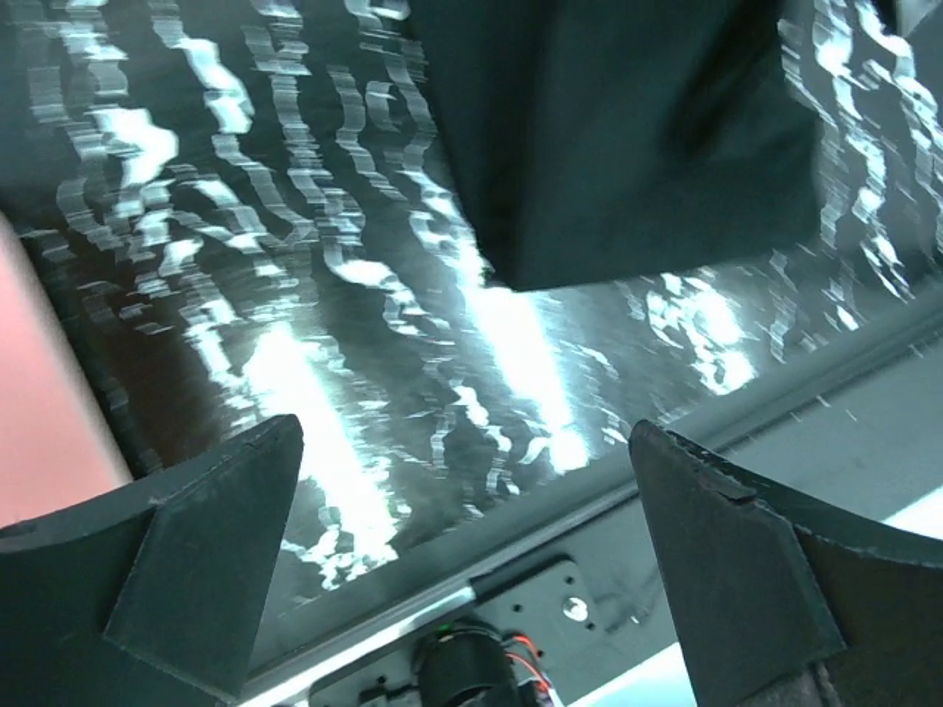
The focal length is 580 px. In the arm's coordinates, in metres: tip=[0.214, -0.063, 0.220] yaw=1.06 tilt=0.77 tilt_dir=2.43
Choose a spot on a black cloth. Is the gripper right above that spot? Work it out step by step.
Black cloth: at (626, 139)
Going straight down, the gripper lands at: (403, 351)
Offset right in the picture ≈ 0.140 m
Offset up in the picture ≈ 0.135 m
Picture right, in the arm's axes = (cos(yaw), sin(yaw)) = (cos(1.06), sin(1.06)) = (0.489, 0.872)
Picture up, in the arm's axes = (-sin(yaw), cos(yaw)) = (-0.872, 0.489)
Move = offset right × picture right + offset up × picture up = 0.140 × (0.489, 0.872) + 0.135 × (-0.872, 0.489) = (-0.049, 0.188) m
New position = tip + move = (0.214, -0.063) + (-0.049, 0.188) = (0.165, 0.125) m
Length of the move = √((-0.049)² + 0.188²) = 0.194 m
Lined up (within 0.02 m)? 0.194 ≥ 0.02, so no
